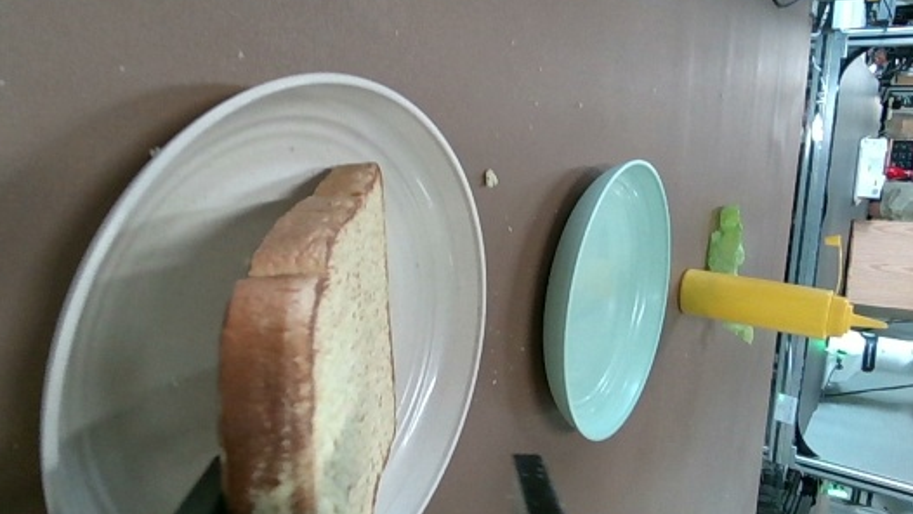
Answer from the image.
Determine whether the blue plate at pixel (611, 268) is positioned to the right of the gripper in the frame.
yes
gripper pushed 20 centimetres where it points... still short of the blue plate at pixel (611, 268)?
yes
